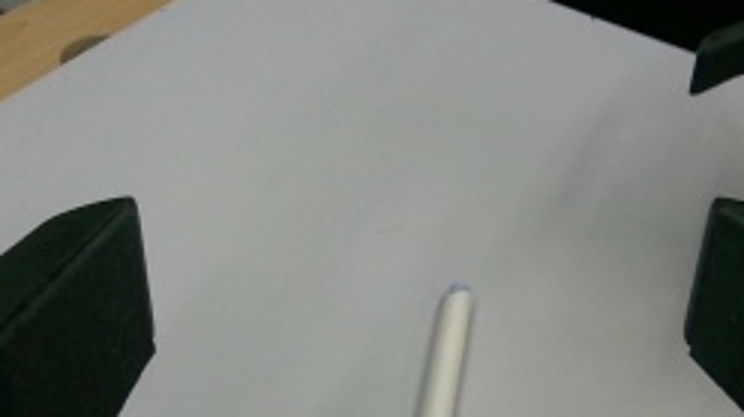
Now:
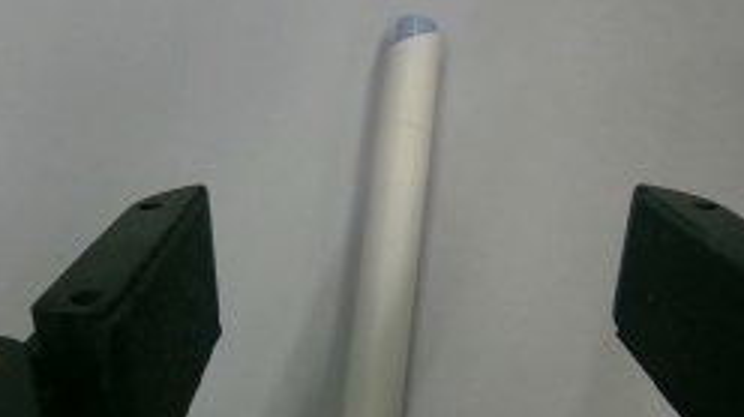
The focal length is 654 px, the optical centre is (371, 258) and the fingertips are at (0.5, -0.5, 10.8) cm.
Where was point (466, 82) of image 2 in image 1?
[486, 319]
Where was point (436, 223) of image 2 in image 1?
[466, 393]
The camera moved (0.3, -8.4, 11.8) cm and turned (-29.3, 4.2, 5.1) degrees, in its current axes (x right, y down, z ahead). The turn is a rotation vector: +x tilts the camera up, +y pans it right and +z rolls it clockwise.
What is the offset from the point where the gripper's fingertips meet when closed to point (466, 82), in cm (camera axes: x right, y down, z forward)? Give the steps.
In image 1: (486, 319)
Lens distortion: small
Corrected for the turn = (486, 319) rotated by (29.3, -4.2, -5.1) degrees = (434, -41)
Shift in y = -41 − 82 = -123 px
Pixels from centre = -41 − 258 = -299 px
Depth = (focal length × move down − pixels from centre × move ahead) ÷ shift = (654 × (-8.4) − (-299) × 11.8) ÷ (-123) = (-5493.6 − (-3528.2)) ÷ (-123) = -1965.4 ÷ (-123) = 16.0 cm
Right of the camera = (x − centre x) × depth ÷ focal length = (466 − 371) × 16.0 ÷ 654 = 2.3 cm
Down from the camera = (y − centre y) × depth ÷ focal length = (82 − 258) × 16.0 ÷ 654 = -4.3 cm
From the fingertips = (right, down, depth) − fingertips = (2.3, -4.3, 16.0) − (0.5, -0.5, 10.8) = (1.8, -3.8, 5.2) cm
Would the fingertips close on that exact spot? no
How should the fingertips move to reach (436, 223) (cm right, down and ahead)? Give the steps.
In image 1: (466, 393)
Lens distortion: small
Corrected for the turn = (466, 393) rotated by (29.3, -4.2, -5.1) degrees = (415, 43)
Shift in y = 43 − 223 = -180 px
Pixels from centre = 43 − 258 = -215 px
Depth = (focal length × move down − pixels from centre × move ahead) ÷ shift = (654 × (-8.4) − (-215) × 11.8) ÷ (-180) = (-5493.6 − (-2537)) ÷ (-180) = -2956.6 ÷ (-180) = 16.4 cm
Right of the camera = (x − centre x) × depth ÷ focal length = (436 − 371) × 16.4 ÷ 654 = 1.6 cm
Down from the camera = (y − centre y) × depth ÷ focal length = (223 − 258) × 16.4 ÷ 654 = -0.9 cm
From the fingertips = (right, down, depth) − fingertips = (1.6, -0.9, 16.4) − (0.5, -0.5, 10.8) = (1.1, -0.4, 5.6) cm
Would the fingertips close on that exact spot? no
